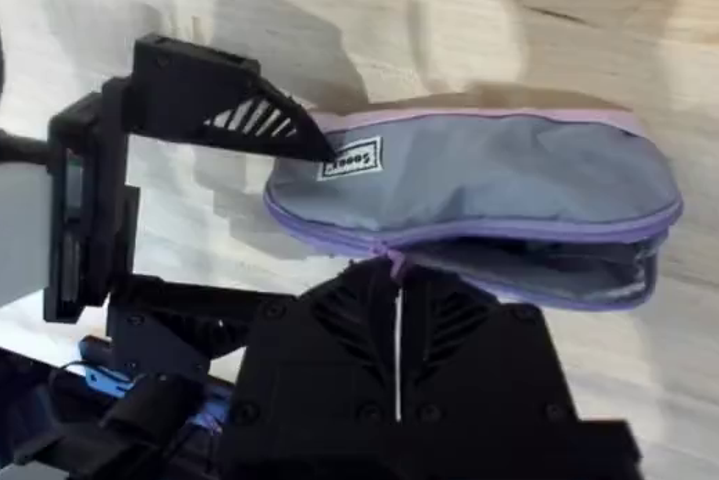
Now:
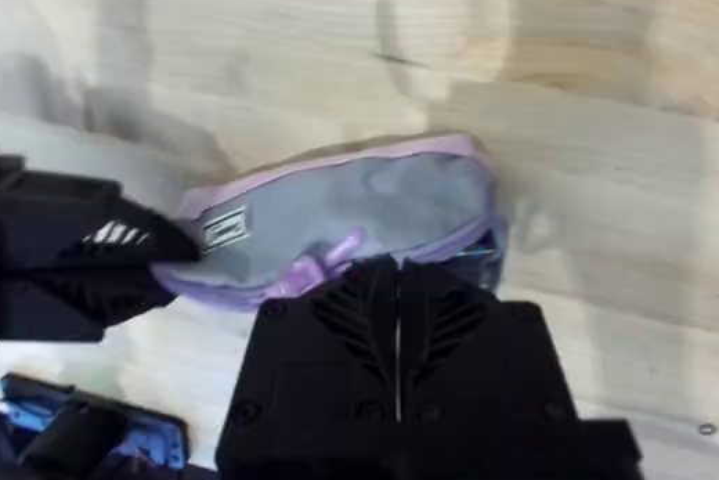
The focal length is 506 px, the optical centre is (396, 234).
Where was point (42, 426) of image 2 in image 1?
[120, 391]
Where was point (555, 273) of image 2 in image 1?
[701, 261]
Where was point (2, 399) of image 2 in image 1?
[79, 361]
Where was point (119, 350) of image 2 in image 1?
hidden
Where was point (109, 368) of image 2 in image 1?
hidden
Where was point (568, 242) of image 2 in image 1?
out of view
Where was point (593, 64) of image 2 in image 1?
out of view
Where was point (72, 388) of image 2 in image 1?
hidden
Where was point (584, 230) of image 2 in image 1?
out of view
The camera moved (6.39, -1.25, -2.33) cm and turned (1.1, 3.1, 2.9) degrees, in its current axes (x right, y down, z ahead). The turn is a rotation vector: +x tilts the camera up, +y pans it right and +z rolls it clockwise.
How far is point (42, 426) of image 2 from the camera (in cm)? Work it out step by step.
In image 1: (120, 391)
Lens distortion: small
Without the rotation = (120, 391) rotated by (-1.1, -3.1, -2.9) degrees = (90, 422)
Disparity in x = 90 - 42 = 48 px
Pixels from centre = 90 - 396 = -306 px
Depth = (focal length × move right - pixels from centre × move ahead) / disparity = (506 × 6.39 - (-306) × (-2.33)) / 48 = (3233.34 - 712.98) / 48 = 2520.36 / 48 = 52.5 cm
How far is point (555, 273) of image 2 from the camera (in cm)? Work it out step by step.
In image 1: (701, 261)
Lens distortion: small
Without the rotation = (701, 261) rotated by (-1.1, -3.1, -2.9) degrees = (666, 255)
Disparity in x = 666 - 555 = 111 px
Pixels from centre = 666 - 396 = 270 px
Depth = (focal length × move right - pixels from centre × move ahead) / disparity = (506 × 6.39 - 270 × (-2.33)) / 111 = (3233.34 - (-629.1)) / 111 = 3862.44 / 111 = 34.8 cm
